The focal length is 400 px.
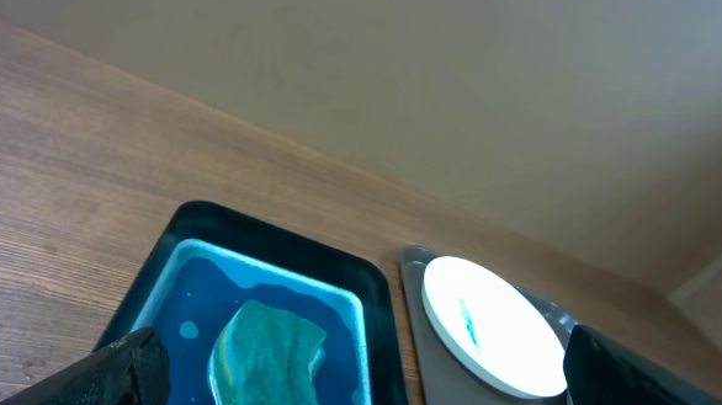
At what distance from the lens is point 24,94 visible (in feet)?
1.283

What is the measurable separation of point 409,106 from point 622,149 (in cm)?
39.8

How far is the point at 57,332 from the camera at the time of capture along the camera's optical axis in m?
0.231

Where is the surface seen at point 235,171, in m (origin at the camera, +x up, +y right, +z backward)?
(0.036, -0.144, -0.464)

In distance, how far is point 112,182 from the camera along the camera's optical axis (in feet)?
1.152

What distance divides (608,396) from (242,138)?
1.697 ft

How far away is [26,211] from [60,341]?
11.5 cm

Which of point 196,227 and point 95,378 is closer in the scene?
point 95,378

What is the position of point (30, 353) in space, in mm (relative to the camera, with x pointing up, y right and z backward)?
(-82, -179, -216)

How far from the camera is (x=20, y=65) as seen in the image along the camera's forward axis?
1.395 feet

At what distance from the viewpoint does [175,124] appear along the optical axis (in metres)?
0.482

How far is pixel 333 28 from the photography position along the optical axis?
537 millimetres

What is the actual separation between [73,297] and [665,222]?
96.9cm

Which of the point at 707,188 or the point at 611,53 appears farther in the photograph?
the point at 707,188

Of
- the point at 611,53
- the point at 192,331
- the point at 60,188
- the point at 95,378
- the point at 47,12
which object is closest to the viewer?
the point at 95,378

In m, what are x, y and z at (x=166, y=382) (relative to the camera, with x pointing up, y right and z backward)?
(-0.044, -0.048, -0.098)

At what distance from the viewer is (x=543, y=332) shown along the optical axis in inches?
18.32

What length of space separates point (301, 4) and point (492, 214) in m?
0.481

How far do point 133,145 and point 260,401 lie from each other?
1.002 feet

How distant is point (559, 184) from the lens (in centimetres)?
71.9

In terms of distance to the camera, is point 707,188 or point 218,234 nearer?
point 218,234

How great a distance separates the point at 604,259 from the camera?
2.743ft

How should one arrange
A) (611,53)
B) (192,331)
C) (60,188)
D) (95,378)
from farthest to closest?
(611,53) > (60,188) > (192,331) > (95,378)
